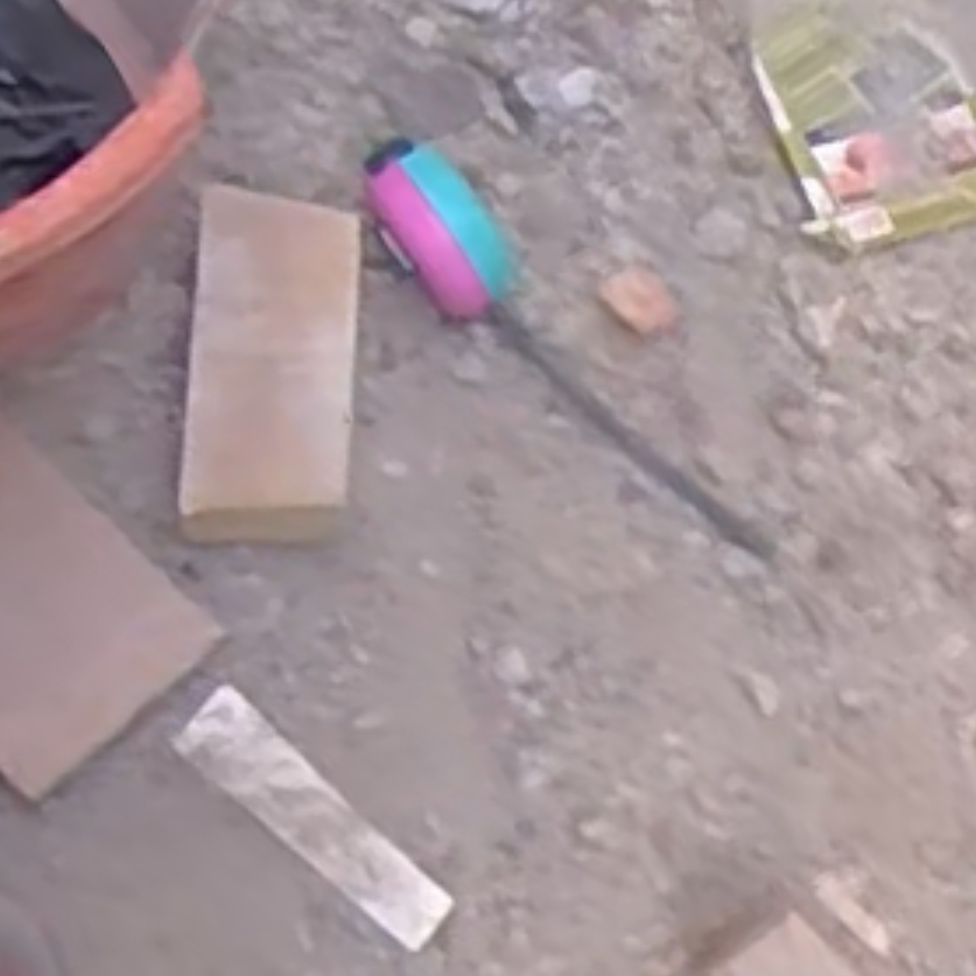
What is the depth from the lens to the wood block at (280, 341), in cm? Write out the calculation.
Opposite edges: (282, 196), (255, 540)
Real size across the view ≈ 12.8 cm
Size in the image = √((282 − 255)² + (540 − 196)²) = 345 px
Focal length ≈ 2040 px
Depth = focal length × real size ÷ size in the image = 2040 × 12.8 ÷ 345 = 75.7 cm
